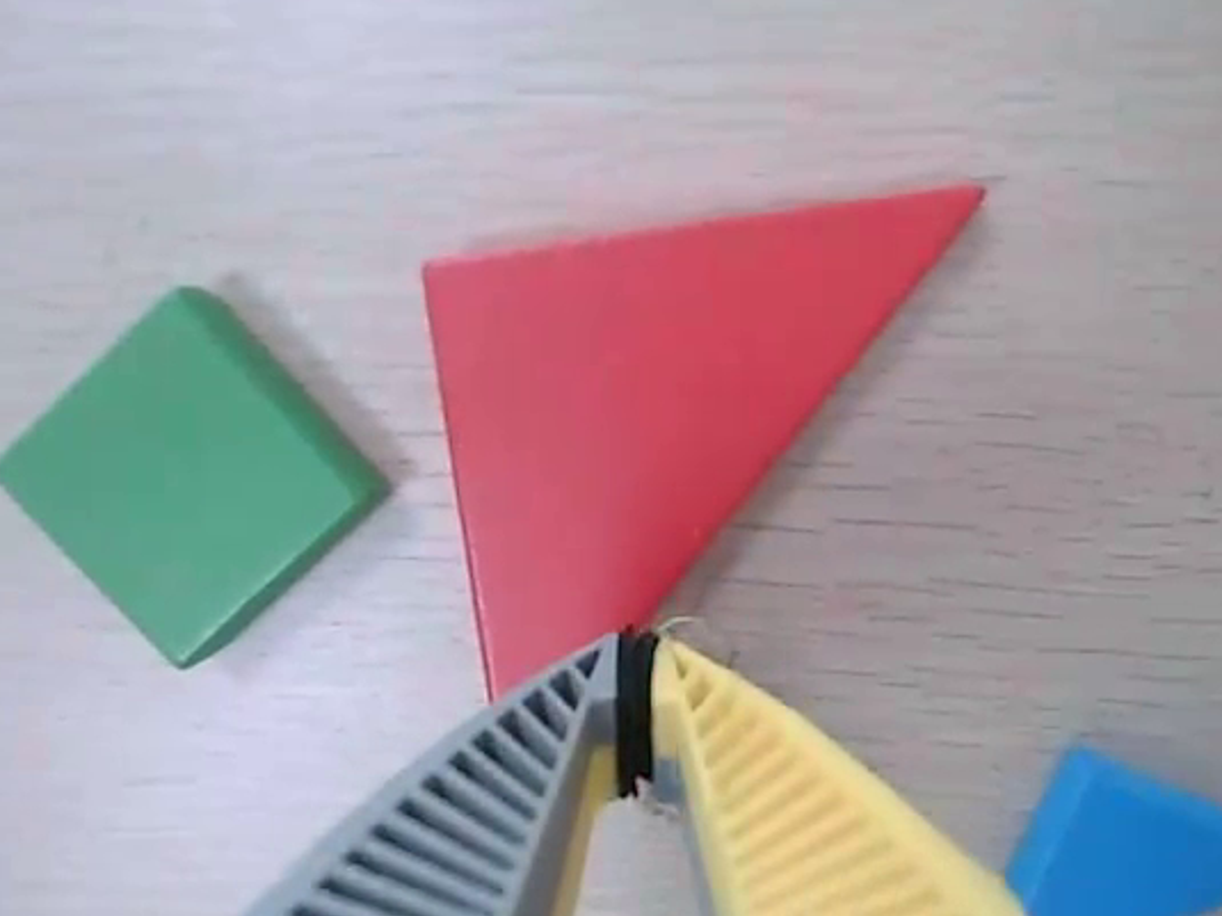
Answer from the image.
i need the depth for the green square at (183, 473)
Looks like 13.3 centimetres.
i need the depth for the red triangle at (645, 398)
Looks like 13.2 centimetres.
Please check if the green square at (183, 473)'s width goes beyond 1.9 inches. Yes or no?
no
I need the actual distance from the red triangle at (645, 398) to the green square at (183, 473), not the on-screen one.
~6.0 centimetres
